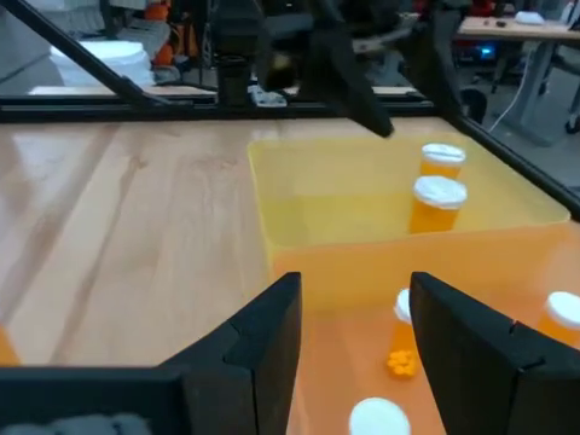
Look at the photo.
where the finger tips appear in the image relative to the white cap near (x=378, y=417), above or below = above
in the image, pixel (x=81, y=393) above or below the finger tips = below
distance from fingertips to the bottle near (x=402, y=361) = 171 millimetres
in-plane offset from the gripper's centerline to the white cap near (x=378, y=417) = right 17 millimetres / down 88 millimetres
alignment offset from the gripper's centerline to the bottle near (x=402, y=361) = right 45 millimetres / down 122 millimetres
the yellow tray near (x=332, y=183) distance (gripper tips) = 343 millimetres
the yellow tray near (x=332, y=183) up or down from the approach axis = down
